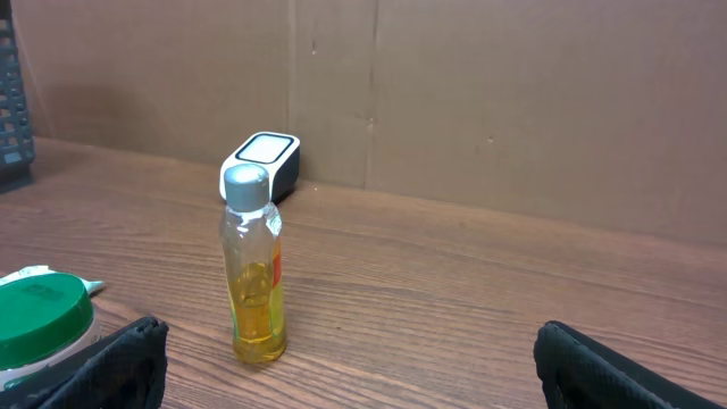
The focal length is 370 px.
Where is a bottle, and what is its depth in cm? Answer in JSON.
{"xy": [251, 225], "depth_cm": 26.3}
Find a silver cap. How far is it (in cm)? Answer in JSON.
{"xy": [245, 176], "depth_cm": 25.4}
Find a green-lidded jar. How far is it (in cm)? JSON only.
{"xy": [49, 323], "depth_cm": 22.7}
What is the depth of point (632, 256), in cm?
50.4
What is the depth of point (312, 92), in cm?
62.1
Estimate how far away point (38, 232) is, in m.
0.469
